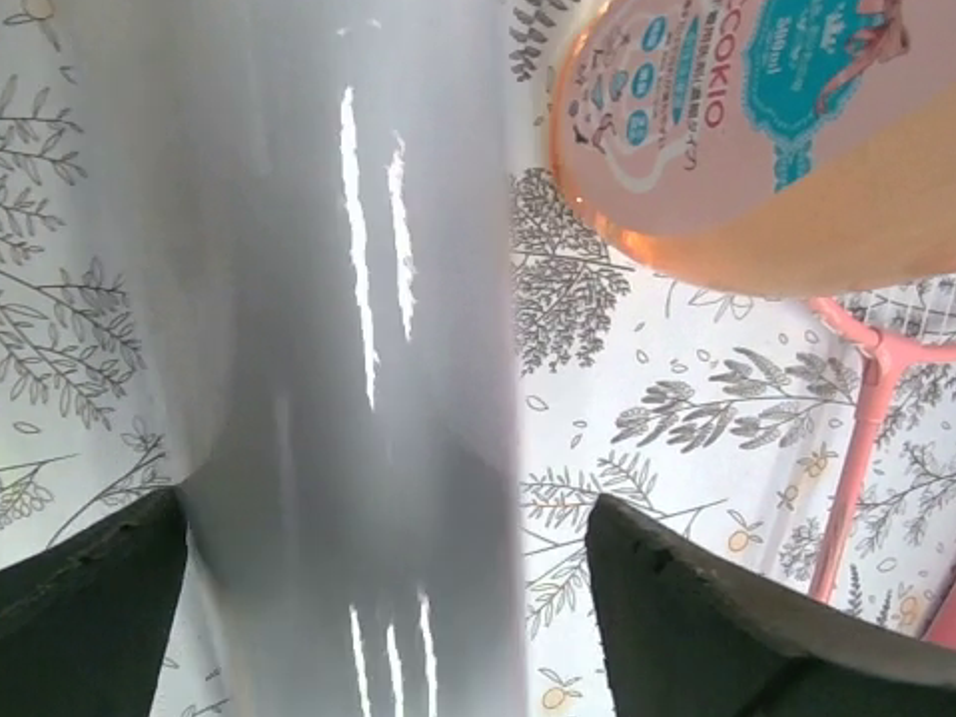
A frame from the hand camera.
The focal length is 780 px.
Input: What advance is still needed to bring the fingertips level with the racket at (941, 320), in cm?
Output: 13.5 centimeters
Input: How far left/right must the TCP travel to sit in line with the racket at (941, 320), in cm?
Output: Right 21.0 centimeters
